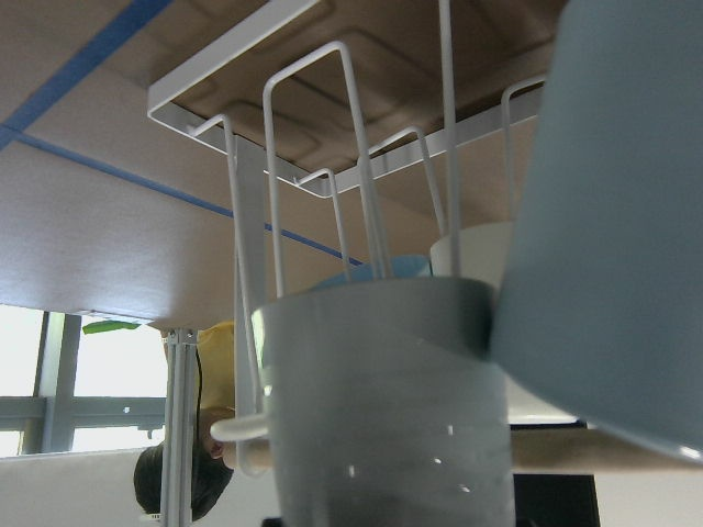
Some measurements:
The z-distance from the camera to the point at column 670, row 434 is 8.5cm.
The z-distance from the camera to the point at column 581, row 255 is 9.3cm.
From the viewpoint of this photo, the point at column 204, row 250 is 46.5cm away.
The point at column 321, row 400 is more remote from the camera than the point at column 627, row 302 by 2.2cm.
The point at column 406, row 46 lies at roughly 22.3cm from the camera.
